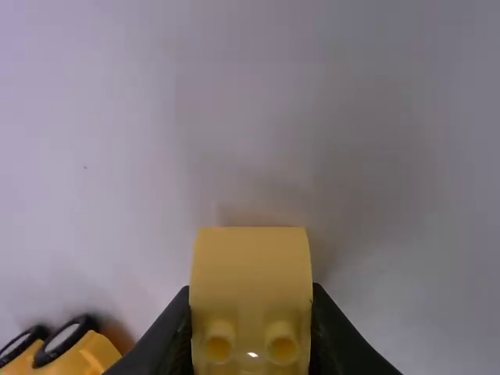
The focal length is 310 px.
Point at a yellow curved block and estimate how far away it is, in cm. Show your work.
Position in the image: (251, 291)
Edges: (190, 301), (312, 301)
Apparent size = 312 - 190 = 122 px
Physical size: about 3.1 cm
Distance from the camera = focal length * physical size / apparent size = 310 * 3.1 / 122 = 7.9 cm
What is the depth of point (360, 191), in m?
0.08
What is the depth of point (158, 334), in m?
0.06
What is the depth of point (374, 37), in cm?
6.5
